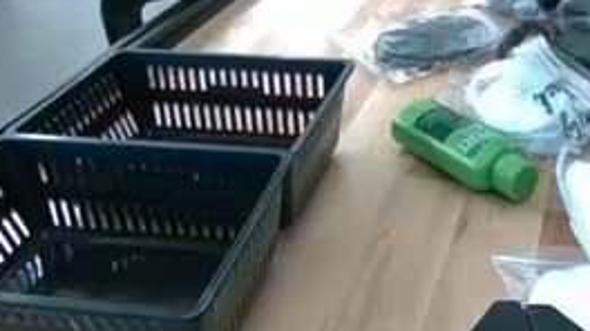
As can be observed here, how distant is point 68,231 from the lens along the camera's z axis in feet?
1.368

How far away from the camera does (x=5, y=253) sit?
0.400m

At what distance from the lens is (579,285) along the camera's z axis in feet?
0.965

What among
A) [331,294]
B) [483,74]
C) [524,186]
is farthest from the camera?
[483,74]

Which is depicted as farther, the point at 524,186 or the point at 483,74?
the point at 483,74

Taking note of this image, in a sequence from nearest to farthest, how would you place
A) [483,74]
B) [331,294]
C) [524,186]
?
[331,294] → [524,186] → [483,74]

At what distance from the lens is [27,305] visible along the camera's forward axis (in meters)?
0.301

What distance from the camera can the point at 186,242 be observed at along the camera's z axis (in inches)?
15.81

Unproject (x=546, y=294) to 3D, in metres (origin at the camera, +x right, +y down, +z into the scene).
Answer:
(0.110, 0.056, 0.301)

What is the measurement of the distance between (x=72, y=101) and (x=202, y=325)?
0.716 ft

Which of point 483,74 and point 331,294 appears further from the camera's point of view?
point 483,74

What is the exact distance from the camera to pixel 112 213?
0.410 meters

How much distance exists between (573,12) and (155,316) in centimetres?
42.5

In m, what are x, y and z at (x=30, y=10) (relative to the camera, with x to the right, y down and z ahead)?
(-1.267, -0.756, 4.002)

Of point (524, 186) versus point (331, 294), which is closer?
point (331, 294)

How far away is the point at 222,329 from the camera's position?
1.011 ft

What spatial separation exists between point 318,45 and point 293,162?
0.897ft

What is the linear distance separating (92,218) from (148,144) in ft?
0.206

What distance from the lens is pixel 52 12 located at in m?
3.933

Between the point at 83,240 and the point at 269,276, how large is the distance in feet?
0.352

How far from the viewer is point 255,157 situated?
0.365 m

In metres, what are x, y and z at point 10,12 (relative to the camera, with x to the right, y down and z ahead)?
(-1.358, -0.741, 4.000)
